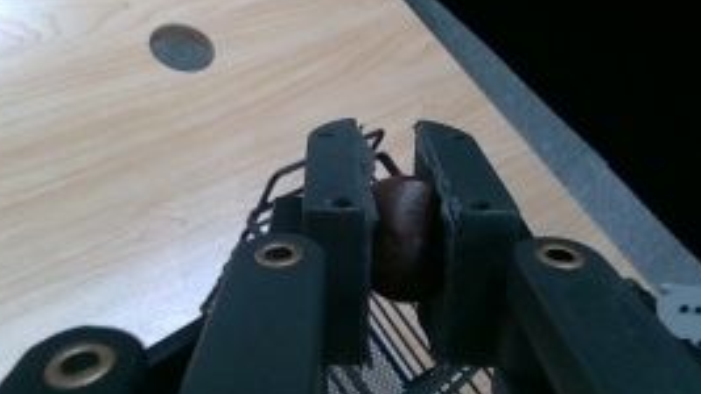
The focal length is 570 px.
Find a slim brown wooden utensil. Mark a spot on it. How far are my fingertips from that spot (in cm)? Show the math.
Where the fingertips would meet: pixel (397, 216), depth ≈ 11.4 cm
Slim brown wooden utensil: pixel (400, 235), depth ≈ 9.4 cm
Ahead = object depth − fingertip depth = 9.4 − 11.4 = -2.0 cm
Right of the fingertips ≈ -0.1 cm
Down from the fingertips ≈ 0.2 cm
Total distance = √(ahead² + right² + down²) = √((-2.0)² + (-0.1)² + 0.2²) = 2.0 cm
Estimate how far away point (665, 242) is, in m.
1.370
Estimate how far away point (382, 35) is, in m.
0.541
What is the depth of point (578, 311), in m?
0.066
